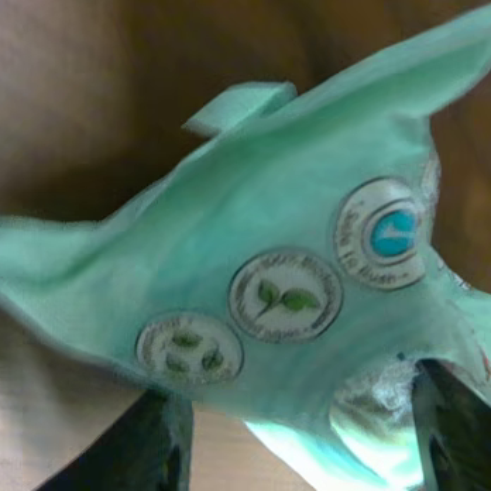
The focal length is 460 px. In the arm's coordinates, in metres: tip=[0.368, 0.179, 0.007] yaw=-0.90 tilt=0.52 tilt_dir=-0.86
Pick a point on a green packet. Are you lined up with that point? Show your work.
Green packet: pixel (260, 292)
Where the gripper would land: (288, 402)
Error right in the picture ~ -0.008 m
Error up in the picture ~ 0.032 m
Picture right, in the arm's axes = (cos(yaw), sin(yaw)) = (cos(-0.90), sin(-0.90)) = (0.622, -0.783)
Picture up, in the arm's axes = (-sin(yaw), cos(yaw)) = (0.783, 0.622)
Move = error right * picture right + error up * picture up = -0.008 * (0.622, -0.783) + 0.032 * (0.783, 0.622) = (0.020, 0.026) m
Goal = tip + move = (0.368, 0.179) + (0.020, 0.026) = (0.388, 0.205) m
Distance to move = sqrt(0.020**2 + 0.026**2) = 0.033 m
Lined up (within 0.02 m)? 0.033 >= 0.02, so no
